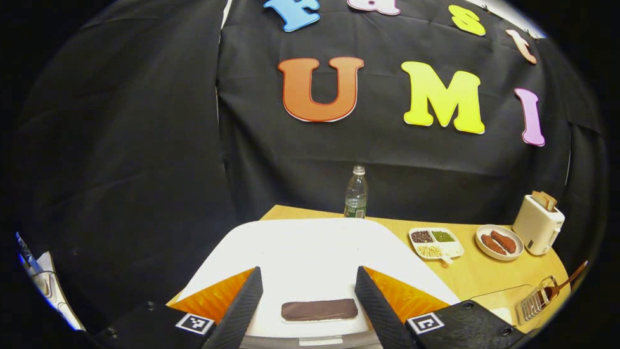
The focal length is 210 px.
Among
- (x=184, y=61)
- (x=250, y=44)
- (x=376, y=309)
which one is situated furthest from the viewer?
(x=250, y=44)

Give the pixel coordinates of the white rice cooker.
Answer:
(306, 262)

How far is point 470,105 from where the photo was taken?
57.2 cm

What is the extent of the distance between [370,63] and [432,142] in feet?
1.36

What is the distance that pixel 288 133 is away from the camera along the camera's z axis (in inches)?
30.53

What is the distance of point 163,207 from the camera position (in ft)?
1.96

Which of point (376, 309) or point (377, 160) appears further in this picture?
point (377, 160)

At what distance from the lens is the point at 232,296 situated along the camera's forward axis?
3.89 inches

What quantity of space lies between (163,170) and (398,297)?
772mm

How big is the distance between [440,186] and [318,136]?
536 mm

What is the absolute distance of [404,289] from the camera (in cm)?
10.1

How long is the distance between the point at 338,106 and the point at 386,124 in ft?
0.64

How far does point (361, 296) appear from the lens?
0.406 feet

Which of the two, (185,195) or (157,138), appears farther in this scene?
(185,195)

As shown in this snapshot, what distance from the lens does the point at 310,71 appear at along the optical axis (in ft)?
2.29

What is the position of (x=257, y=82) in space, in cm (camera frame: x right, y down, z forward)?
(-21.7, -43.1, 72.9)

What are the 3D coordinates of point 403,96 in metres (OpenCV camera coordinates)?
(0.345, -0.339, 0.651)

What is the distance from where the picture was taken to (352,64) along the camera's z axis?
0.66 metres
